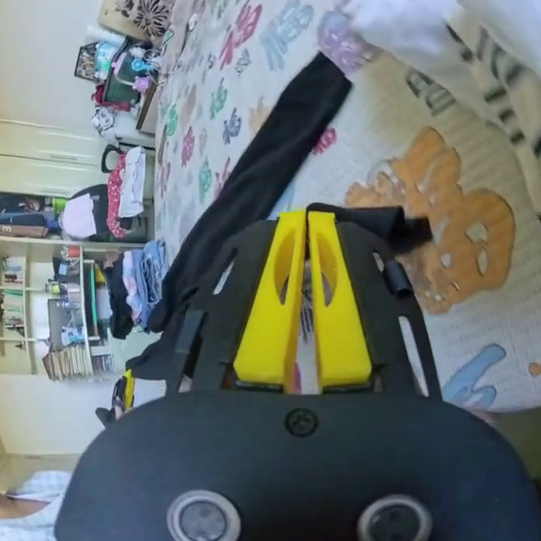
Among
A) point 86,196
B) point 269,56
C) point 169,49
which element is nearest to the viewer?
point 269,56

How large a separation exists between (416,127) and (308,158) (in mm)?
147

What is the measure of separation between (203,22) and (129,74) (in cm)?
96.4

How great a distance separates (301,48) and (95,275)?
257.9 centimetres

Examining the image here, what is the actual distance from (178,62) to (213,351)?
138.0 centimetres

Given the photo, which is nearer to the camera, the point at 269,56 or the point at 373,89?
the point at 373,89

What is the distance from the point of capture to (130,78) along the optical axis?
1.348 metres

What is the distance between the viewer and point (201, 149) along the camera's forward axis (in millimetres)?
610

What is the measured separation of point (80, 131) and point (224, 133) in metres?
2.671

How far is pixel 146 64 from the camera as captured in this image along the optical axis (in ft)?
4.198

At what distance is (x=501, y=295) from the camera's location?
6.14 inches

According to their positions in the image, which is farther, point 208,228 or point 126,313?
point 126,313

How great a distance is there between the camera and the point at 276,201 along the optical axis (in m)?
0.368

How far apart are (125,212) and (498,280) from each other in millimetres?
1695

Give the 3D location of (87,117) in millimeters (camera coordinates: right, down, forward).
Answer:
(-1834, -1342, 1958)

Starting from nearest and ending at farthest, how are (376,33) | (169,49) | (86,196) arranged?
(376,33), (169,49), (86,196)

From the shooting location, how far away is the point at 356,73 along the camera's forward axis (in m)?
0.234

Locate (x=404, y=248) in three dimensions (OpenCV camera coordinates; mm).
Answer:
(116, -16, 212)

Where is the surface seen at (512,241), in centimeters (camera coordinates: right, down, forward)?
(18.0, -1.3, 14.5)

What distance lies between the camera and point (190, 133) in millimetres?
705

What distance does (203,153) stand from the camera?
1.967ft

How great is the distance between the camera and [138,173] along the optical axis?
4.745 ft

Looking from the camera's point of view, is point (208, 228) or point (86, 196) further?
point (86, 196)
